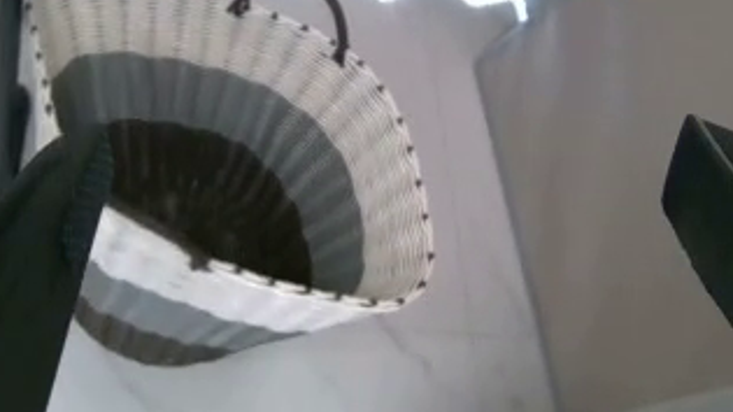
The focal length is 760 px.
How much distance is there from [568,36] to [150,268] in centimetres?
98.4

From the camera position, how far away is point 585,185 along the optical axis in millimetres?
1369

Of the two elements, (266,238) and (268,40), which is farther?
(266,238)

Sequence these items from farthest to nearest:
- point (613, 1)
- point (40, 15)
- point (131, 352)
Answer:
point (613, 1) → point (131, 352) → point (40, 15)

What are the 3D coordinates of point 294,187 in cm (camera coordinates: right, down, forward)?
(-10.5, -2.8, 110.8)

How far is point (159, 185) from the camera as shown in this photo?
116.6 centimetres

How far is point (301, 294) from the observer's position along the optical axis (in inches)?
29.94

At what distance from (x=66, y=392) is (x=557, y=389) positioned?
831 mm

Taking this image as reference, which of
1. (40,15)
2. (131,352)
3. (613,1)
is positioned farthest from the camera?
(613,1)

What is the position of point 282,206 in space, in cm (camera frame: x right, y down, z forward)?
(-12.5, -0.1, 113.3)

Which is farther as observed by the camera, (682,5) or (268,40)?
(682,5)

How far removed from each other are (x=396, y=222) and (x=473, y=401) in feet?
1.722

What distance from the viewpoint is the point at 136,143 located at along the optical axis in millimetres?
1104

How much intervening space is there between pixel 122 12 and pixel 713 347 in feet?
3.170

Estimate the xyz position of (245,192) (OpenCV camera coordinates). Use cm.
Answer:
(-18.5, -2.2, 115.4)

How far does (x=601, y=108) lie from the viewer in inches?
53.51

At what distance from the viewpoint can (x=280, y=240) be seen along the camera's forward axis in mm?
1142

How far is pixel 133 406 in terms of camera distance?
1.068 m

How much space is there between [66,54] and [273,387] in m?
0.580

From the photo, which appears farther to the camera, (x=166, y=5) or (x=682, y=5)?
(x=682, y=5)

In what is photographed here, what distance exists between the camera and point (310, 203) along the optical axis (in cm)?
109.0

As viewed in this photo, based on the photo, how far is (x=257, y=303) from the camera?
2.611 ft

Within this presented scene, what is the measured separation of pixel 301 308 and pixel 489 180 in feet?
2.599
